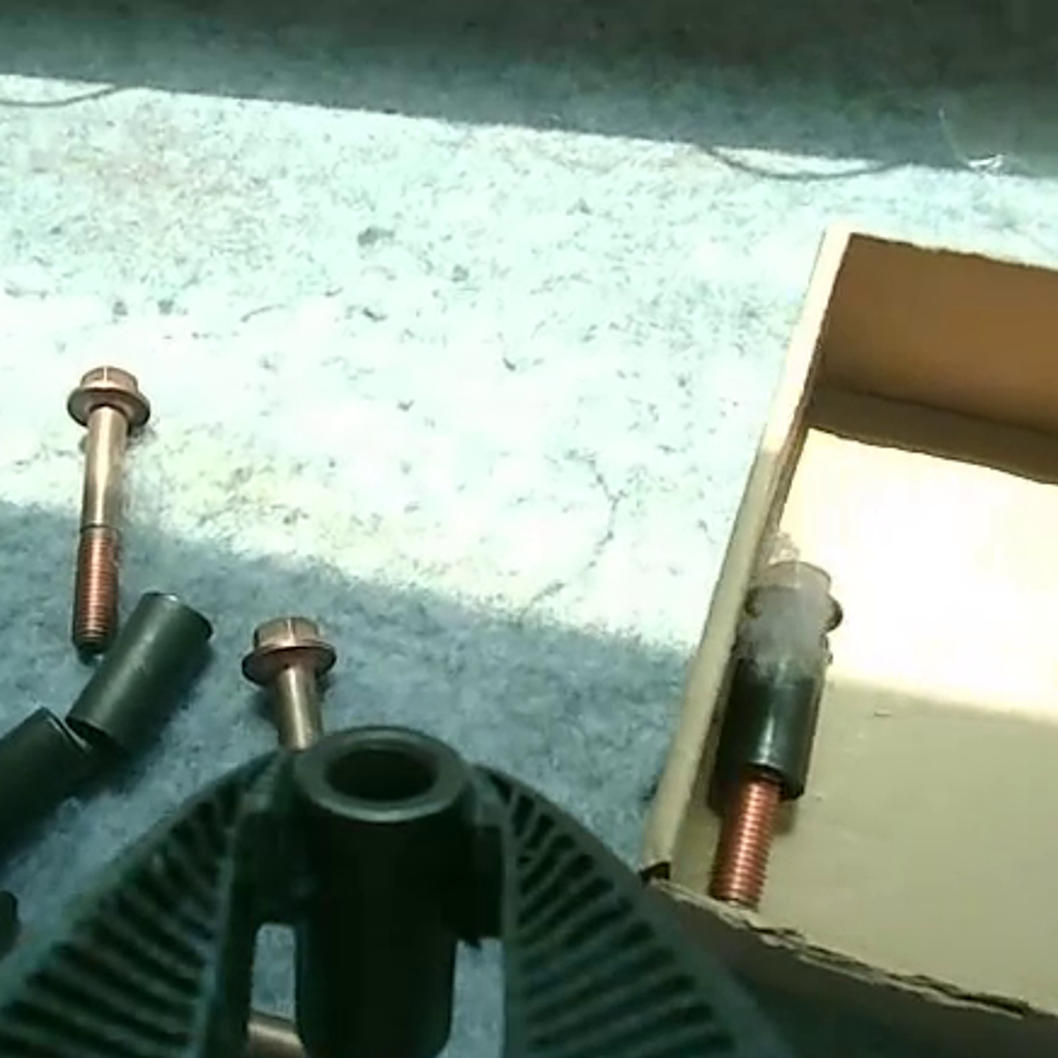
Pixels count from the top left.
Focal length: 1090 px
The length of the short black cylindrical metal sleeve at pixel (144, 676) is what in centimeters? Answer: 3.6 cm.
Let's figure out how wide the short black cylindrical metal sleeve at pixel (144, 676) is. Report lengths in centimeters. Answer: 1.8 cm.
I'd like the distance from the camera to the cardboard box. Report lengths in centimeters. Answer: 26.4 cm.
